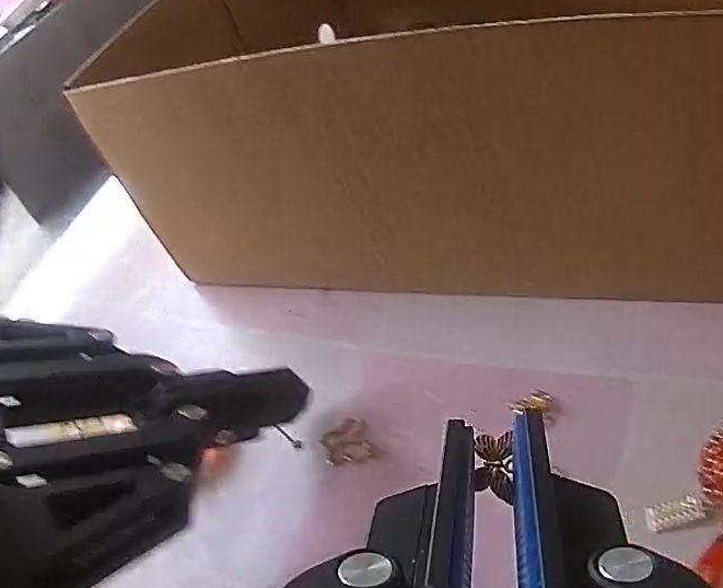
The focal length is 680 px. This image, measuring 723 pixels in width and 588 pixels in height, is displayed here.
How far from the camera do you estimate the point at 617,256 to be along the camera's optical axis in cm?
20.1

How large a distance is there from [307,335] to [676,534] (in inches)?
6.13

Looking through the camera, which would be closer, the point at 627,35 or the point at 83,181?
the point at 627,35

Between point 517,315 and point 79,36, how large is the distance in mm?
1488

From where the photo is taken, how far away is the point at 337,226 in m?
0.238

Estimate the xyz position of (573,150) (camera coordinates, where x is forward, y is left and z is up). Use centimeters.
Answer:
(17.3, -5.7, 3.9)

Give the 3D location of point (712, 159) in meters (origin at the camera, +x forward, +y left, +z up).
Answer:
(0.157, -0.092, 0.036)

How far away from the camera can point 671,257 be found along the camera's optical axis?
192 millimetres

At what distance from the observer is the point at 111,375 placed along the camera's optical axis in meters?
0.203

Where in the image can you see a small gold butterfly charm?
(492, 448)

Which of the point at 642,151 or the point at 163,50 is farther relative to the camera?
the point at 163,50

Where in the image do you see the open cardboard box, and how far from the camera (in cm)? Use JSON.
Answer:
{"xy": [526, 133], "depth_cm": 17.4}

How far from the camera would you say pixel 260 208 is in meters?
0.246

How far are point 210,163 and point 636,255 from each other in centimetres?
15.0

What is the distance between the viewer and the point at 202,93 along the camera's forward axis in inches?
8.13

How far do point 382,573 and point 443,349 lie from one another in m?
0.157

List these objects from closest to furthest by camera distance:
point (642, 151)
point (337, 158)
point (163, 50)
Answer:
1. point (642, 151)
2. point (337, 158)
3. point (163, 50)

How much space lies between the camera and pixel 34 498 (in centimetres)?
13.9

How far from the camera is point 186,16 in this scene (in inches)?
11.39
